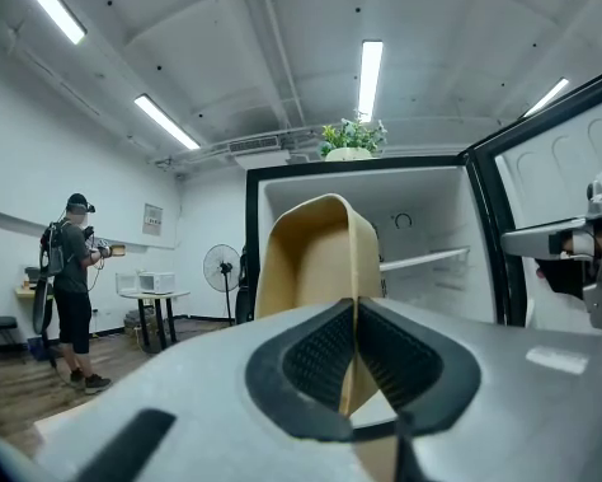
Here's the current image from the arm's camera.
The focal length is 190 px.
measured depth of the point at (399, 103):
2.56 meters
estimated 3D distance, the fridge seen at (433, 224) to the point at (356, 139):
0.28 meters
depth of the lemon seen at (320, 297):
not in this picture
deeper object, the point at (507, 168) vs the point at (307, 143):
the point at (307, 143)
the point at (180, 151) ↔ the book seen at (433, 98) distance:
not in view
